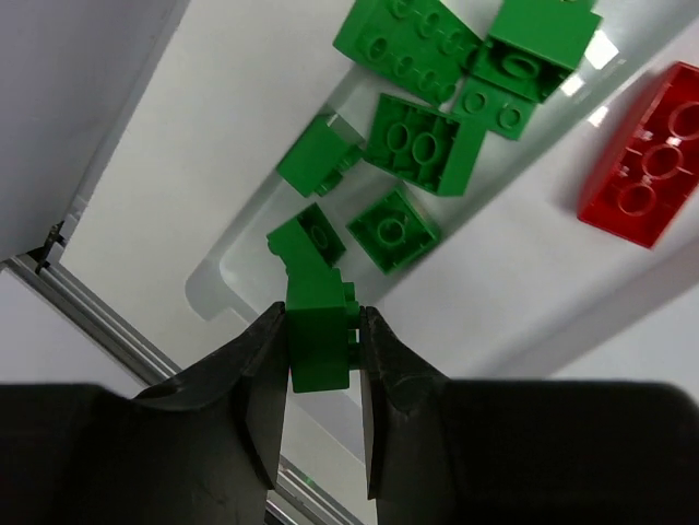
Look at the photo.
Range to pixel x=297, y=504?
approx. 350 mm
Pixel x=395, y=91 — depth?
approx. 199 mm
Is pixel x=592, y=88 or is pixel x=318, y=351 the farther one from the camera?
pixel x=592, y=88
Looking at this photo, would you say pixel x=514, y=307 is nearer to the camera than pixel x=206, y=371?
no
